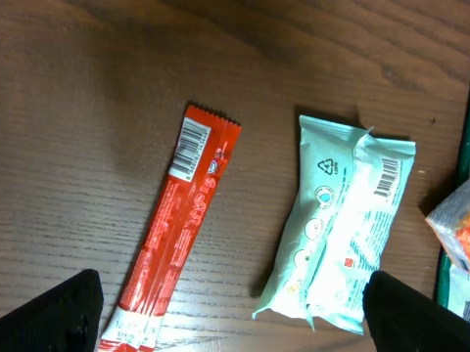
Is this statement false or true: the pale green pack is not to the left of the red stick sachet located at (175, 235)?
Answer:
true
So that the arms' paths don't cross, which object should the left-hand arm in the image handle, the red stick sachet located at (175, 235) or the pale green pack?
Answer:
the red stick sachet
